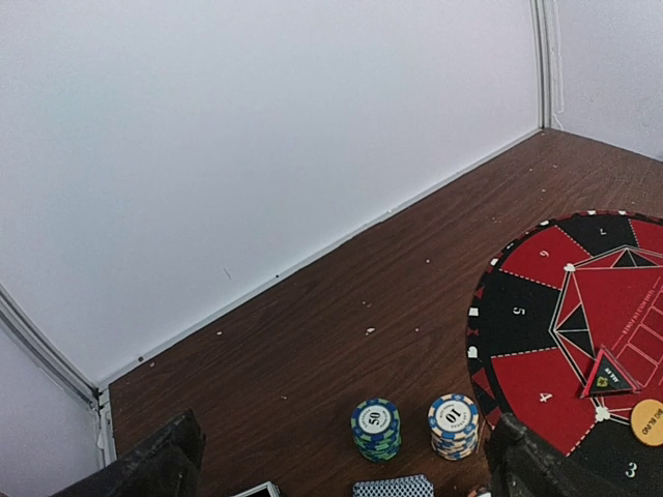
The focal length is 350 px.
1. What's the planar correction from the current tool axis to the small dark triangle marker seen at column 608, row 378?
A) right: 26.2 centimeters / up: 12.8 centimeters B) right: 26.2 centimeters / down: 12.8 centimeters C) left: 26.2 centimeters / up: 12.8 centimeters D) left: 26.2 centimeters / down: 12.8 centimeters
B
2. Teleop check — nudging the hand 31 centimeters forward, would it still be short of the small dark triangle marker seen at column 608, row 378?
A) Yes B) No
B
